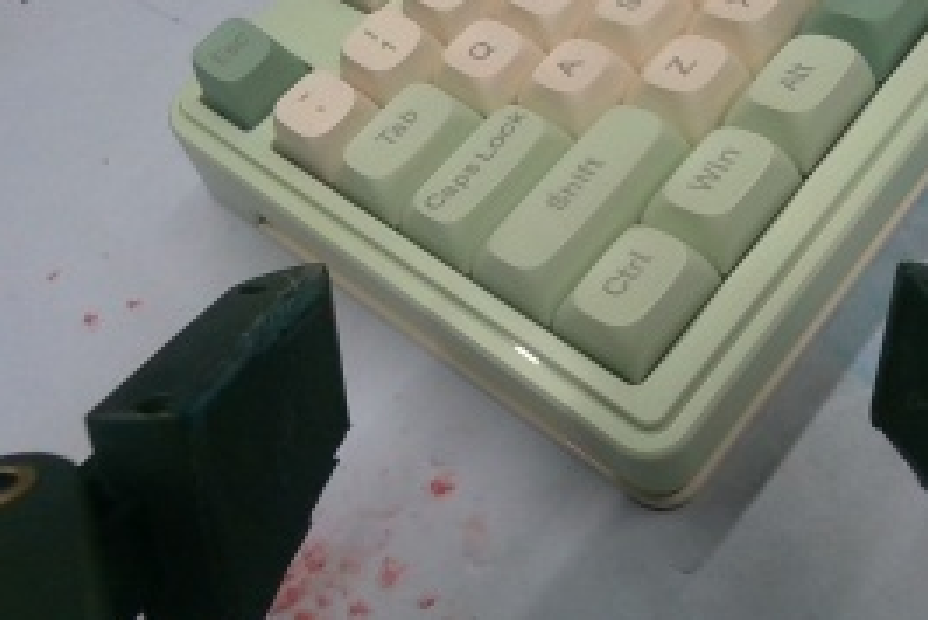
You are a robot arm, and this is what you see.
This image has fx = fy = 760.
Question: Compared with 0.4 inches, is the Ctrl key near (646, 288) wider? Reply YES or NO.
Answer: YES

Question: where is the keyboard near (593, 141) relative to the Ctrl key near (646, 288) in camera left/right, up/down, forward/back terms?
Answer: 0.3 inches to the left, 1.1 inches up, 0.6 inches forward

